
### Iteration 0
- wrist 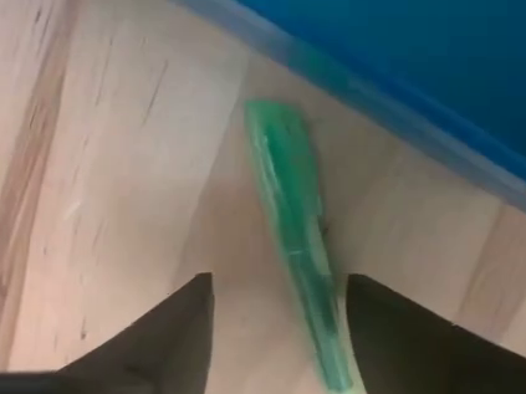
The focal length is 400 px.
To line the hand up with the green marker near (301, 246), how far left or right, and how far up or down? The offset is 0.5 centimeters right and 1.1 centimeters up.
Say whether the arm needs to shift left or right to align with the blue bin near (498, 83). From what I can see, right.

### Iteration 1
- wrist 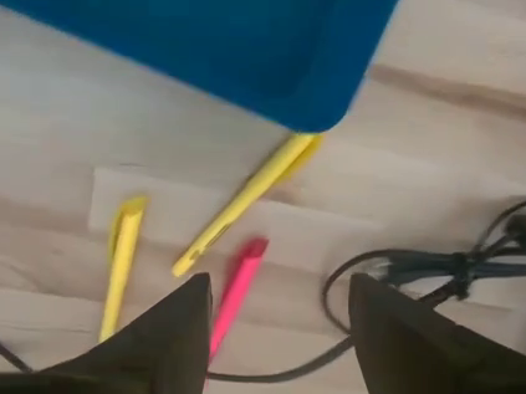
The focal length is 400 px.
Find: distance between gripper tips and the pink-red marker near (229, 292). 16.3 centimeters from the fingertips.

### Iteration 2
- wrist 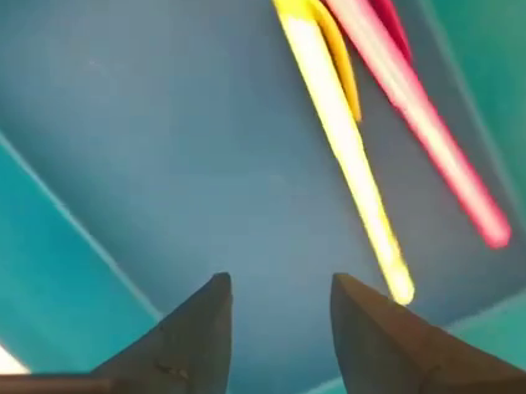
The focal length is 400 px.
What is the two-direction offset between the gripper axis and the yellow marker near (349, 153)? It needs 3.0 centimeters right and 2.6 centimeters up.
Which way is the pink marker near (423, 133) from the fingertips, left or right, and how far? That's 5.6 centimeters right.
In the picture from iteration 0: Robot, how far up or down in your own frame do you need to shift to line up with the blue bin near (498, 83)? A correction of 5.3 centimeters up.

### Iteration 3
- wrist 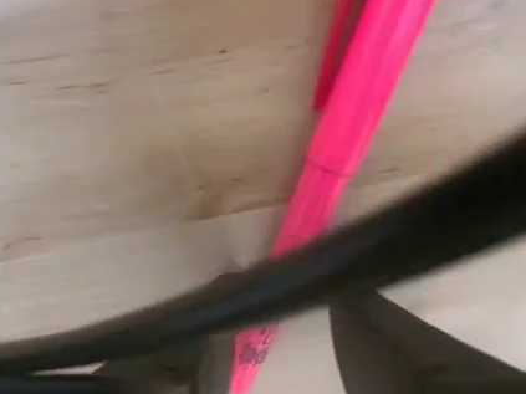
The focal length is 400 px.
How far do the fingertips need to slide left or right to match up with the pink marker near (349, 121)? That's 0.9 centimeters right.
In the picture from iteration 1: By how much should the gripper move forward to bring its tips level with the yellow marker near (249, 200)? Roughly 14.1 centimeters.
